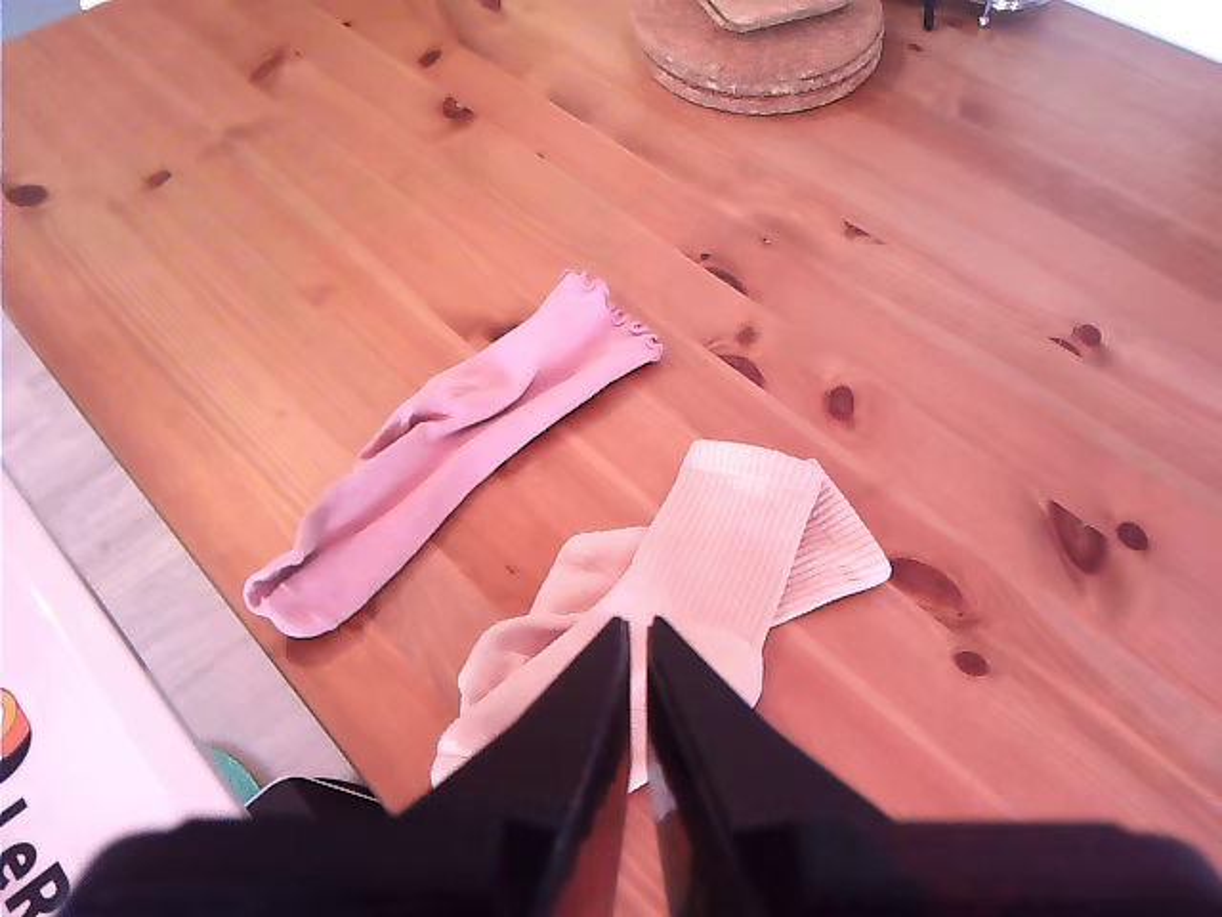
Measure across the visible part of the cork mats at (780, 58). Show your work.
Real size ~ 16.5 cm
Endpoints: (648, 58), (879, 58)
Size in pixels = 879 - 648 = 231 px
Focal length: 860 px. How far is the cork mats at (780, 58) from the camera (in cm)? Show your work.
Distance = focal length * real size / size in pixels = 860 * 16.5 / 231 = 61.4 cm
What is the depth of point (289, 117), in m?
0.616
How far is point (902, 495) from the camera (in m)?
0.428
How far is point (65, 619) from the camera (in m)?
0.379
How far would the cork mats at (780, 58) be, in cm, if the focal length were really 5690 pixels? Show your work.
Distance = focal length * real size / size in pixels = 5690 * 16.5 / 231 = 406.4 cm
